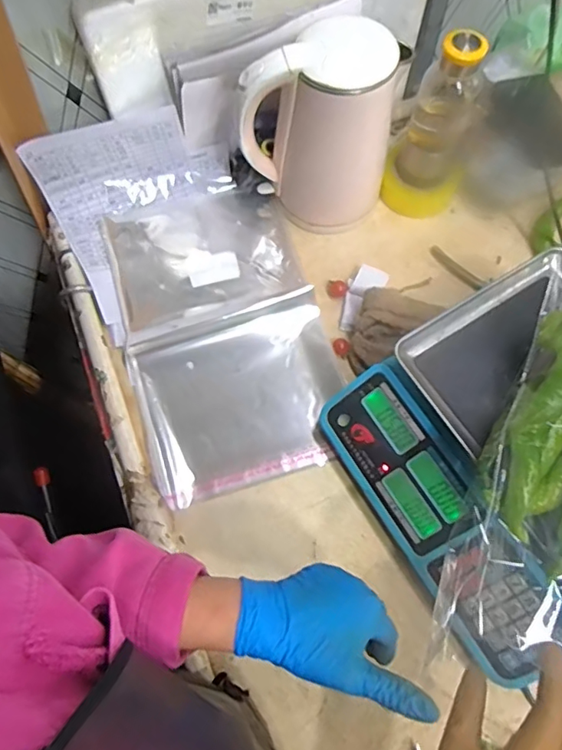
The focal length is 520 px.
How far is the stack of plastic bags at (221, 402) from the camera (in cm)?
64.3
